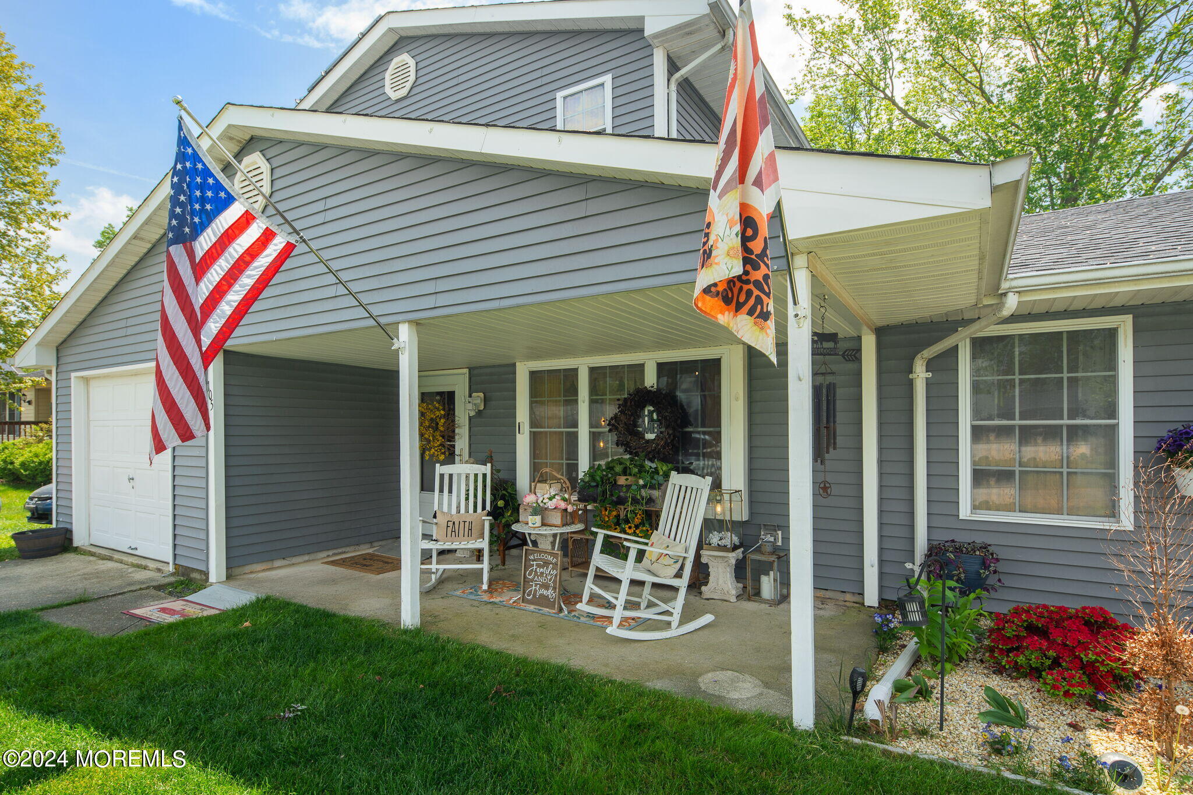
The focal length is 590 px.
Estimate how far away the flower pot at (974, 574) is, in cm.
409.0
